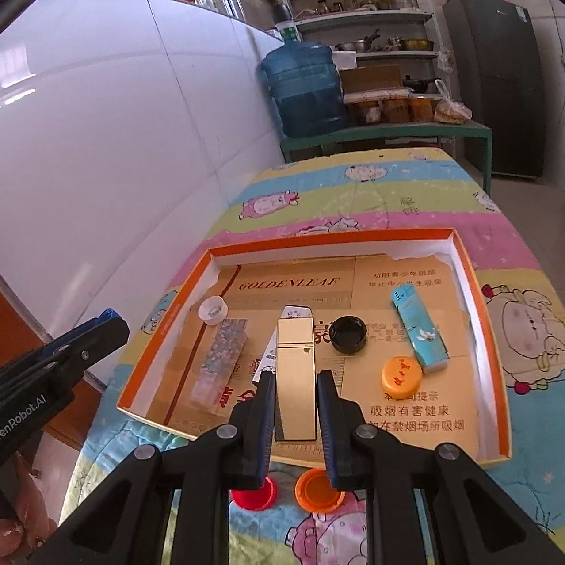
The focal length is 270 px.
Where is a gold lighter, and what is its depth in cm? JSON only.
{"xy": [294, 424], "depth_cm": 10.8}
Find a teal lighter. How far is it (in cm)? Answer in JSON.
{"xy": [427, 342], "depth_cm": 18.7}
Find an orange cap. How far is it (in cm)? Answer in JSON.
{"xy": [402, 374], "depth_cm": 17.7}
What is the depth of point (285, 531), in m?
0.132
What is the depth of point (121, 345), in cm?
14.2
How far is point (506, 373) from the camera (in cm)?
16.2
